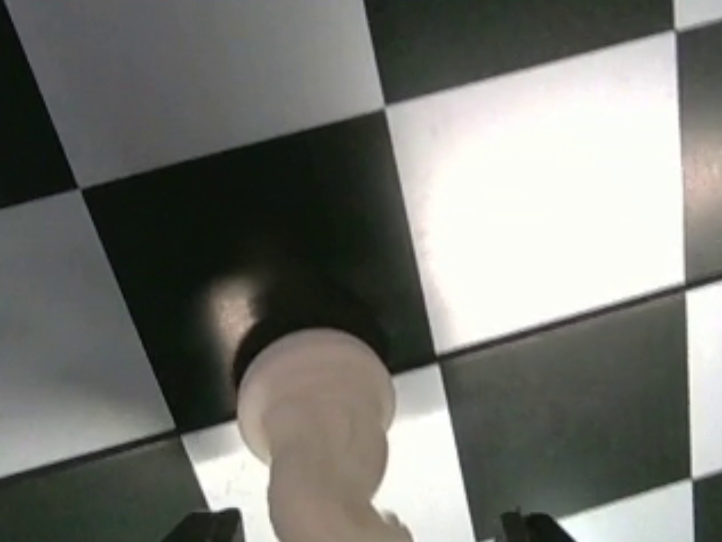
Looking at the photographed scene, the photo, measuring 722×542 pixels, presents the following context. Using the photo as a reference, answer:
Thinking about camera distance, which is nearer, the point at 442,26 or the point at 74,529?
the point at 442,26

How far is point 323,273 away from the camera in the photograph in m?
0.098

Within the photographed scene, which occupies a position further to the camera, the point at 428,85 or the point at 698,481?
the point at 698,481

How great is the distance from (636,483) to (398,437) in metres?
0.036

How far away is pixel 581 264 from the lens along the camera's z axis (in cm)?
10.4

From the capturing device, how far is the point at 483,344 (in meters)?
0.107

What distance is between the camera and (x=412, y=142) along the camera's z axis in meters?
0.092

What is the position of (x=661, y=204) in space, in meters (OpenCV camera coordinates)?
(0.034, -0.008, 0.101)

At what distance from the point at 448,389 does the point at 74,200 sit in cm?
4.9

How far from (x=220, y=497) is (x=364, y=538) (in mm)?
33

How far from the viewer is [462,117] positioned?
9.2cm

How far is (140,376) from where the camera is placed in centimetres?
10.0

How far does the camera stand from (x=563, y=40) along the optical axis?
0.090m

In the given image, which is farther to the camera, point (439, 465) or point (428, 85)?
point (439, 465)

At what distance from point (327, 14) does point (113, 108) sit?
0.022 metres

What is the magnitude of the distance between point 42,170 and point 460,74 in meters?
0.042

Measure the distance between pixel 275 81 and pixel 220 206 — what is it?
0.57 inches

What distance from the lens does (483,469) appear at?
0.116 metres

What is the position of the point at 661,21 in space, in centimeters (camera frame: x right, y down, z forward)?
(3.1, -2.6, 9.1)

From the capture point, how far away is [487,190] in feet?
0.317

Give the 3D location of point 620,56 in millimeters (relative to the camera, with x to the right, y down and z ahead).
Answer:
(27, -22, 92)
